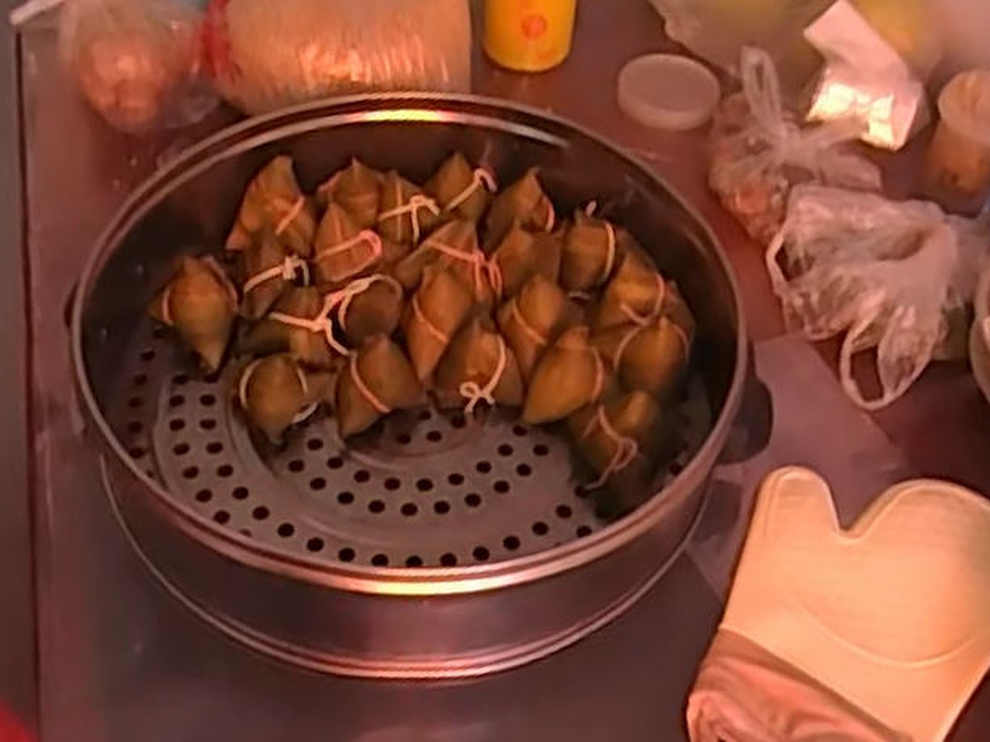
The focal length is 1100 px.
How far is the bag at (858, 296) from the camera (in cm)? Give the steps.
Edges: (863, 191), (863, 408)
Real size ≈ 17.8 cm
Apparent size = 408 − 191 = 217 px
Depth = focal length × real size ÷ apparent size = 1100 × 17.8 ÷ 217 = 90.2 cm
